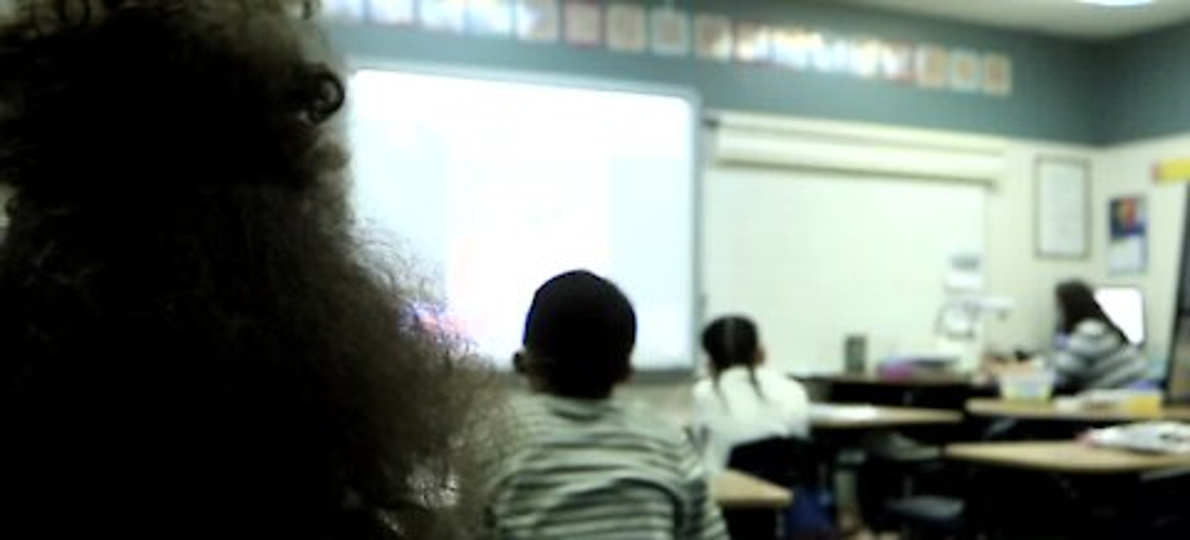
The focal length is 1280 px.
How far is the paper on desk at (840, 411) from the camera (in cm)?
529.9
